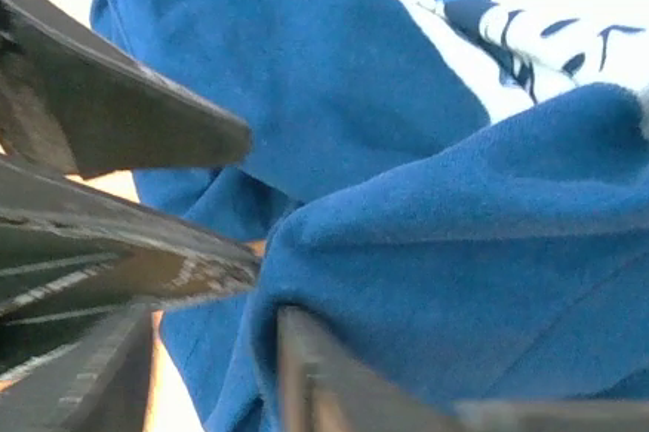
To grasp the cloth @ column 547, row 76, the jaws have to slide right.
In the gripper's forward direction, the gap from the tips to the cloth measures three inches.
